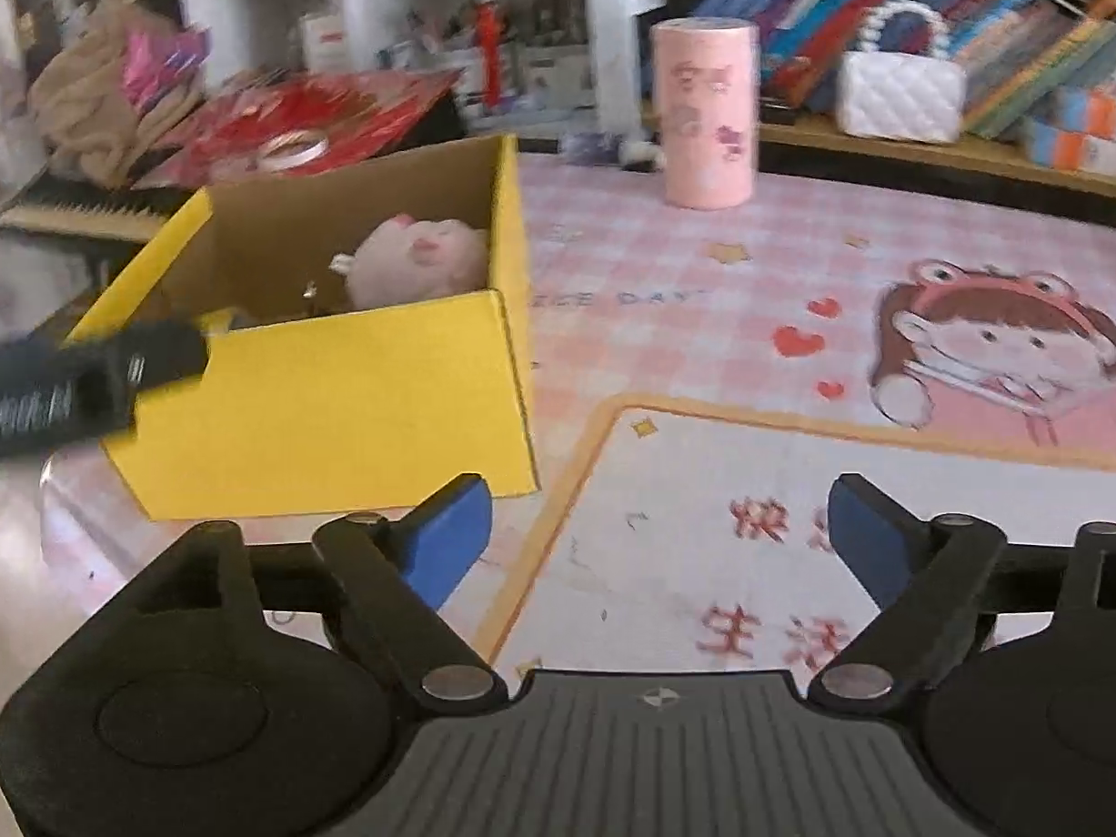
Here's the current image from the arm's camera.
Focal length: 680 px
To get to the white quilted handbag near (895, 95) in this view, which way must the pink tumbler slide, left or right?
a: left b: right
b
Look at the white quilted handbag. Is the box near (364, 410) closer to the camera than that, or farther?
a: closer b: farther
a
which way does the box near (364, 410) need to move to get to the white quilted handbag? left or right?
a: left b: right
b
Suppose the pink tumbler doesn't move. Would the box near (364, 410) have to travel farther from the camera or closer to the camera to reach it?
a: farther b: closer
a
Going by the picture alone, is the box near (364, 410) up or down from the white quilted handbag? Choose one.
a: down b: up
a
